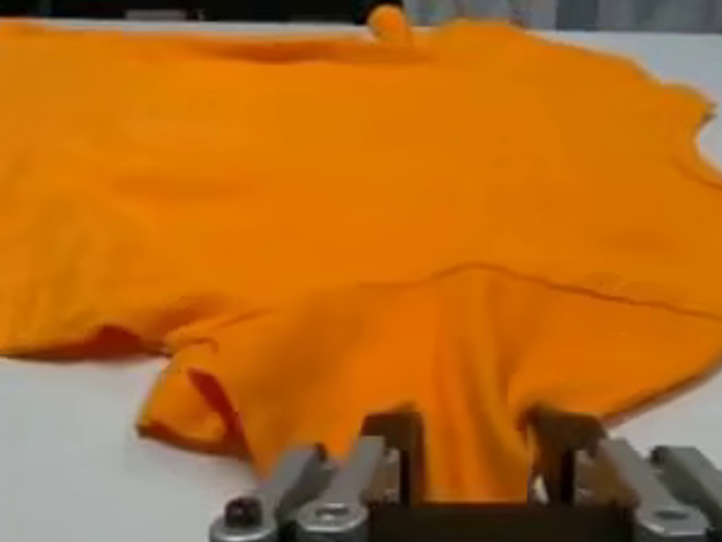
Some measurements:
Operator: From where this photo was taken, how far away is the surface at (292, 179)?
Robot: 380 mm, roughly.
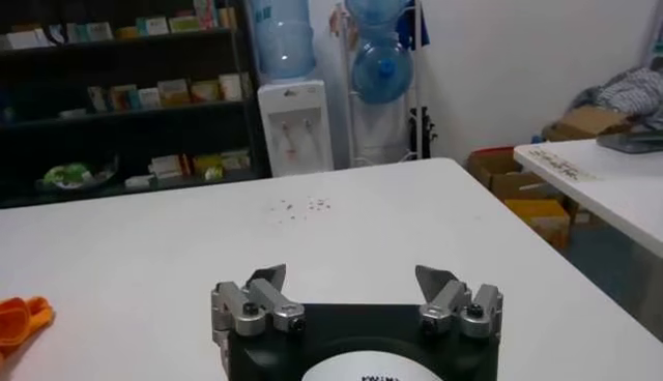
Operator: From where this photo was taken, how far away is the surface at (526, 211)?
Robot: 1648 mm, roughly.
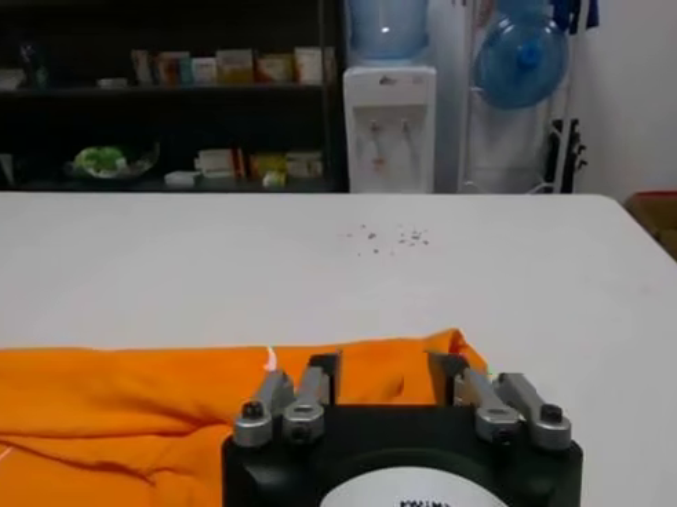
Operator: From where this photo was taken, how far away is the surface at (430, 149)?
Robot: 1538 mm, roughly.
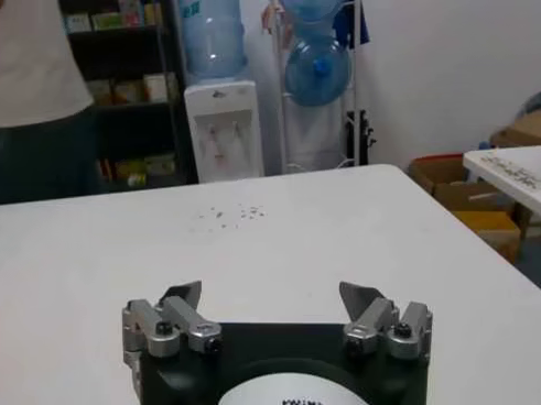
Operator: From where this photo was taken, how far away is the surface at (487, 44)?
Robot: 1865 mm, roughly.
